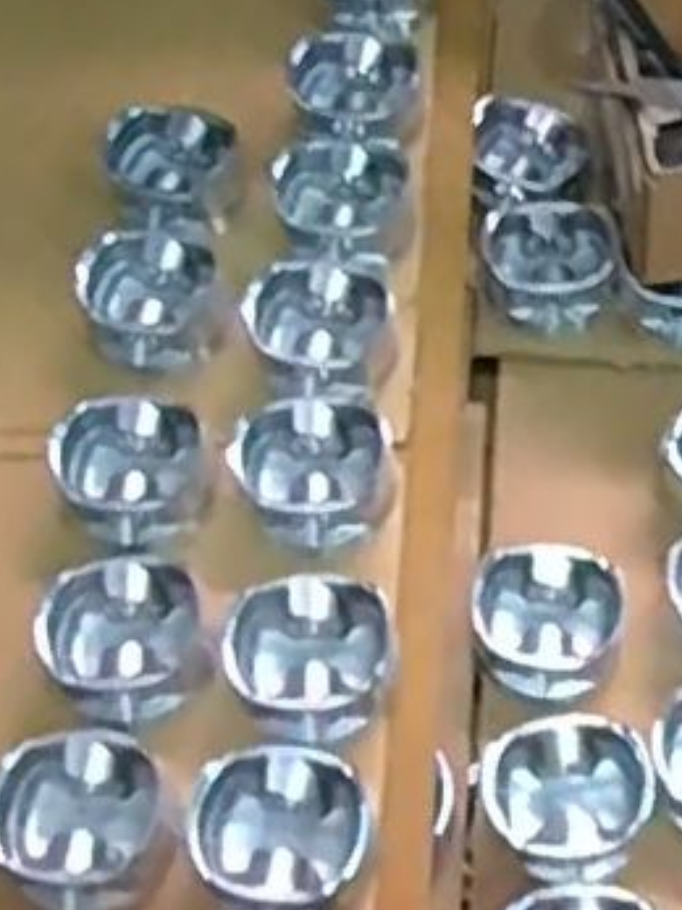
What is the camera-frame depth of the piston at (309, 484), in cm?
75.8
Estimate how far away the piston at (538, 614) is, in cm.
77.4
